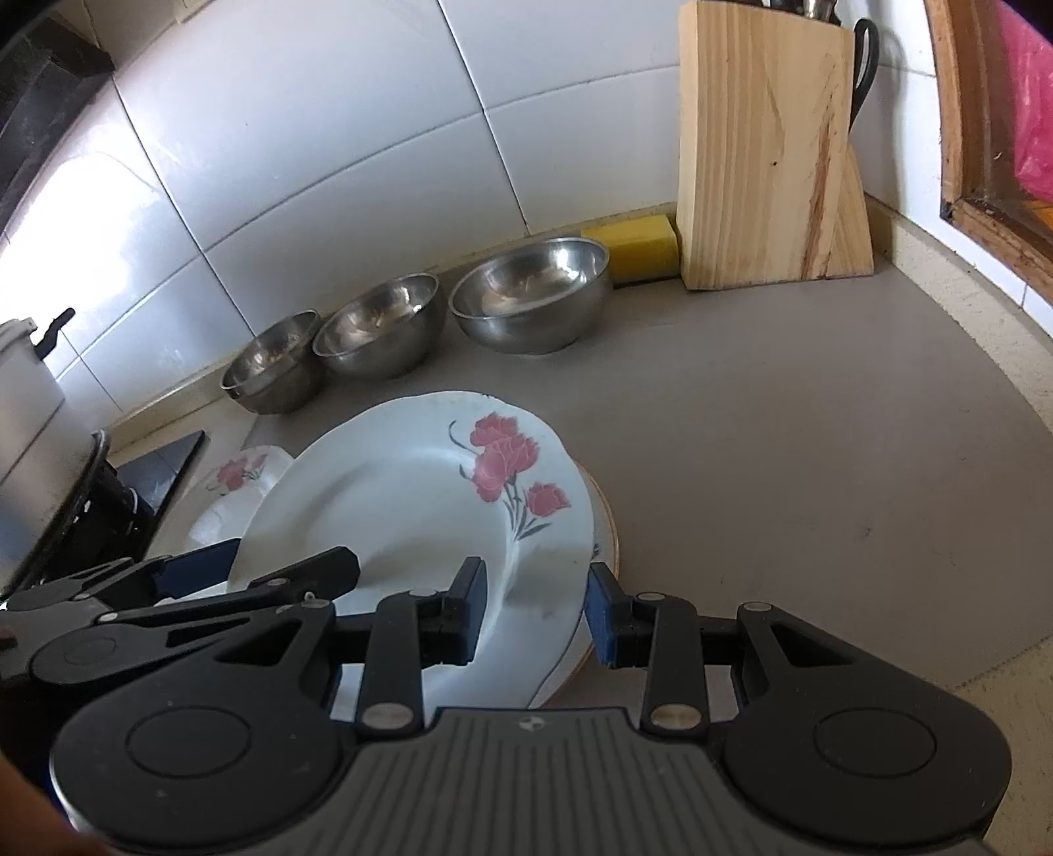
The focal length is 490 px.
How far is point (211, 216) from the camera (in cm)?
37.0
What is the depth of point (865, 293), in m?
0.278
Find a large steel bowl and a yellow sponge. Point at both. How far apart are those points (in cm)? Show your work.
Large steel bowl: pixel (524, 280), depth ≈ 34.6 cm
Yellow sponge: pixel (642, 245), depth ≈ 34.1 cm
Offset in the image plane ≈ 9.3 cm
Depth offset = 34.6 − 34.1 = 0.5 cm
Total distance = √(offset in the image plane² + depth offset²) = √(9.3² + 0.5²) = 9.3 cm
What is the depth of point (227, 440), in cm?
42.1
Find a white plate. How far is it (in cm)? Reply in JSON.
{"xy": [426, 482], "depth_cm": 19.3}
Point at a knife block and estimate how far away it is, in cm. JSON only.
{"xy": [769, 200], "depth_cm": 26.9}
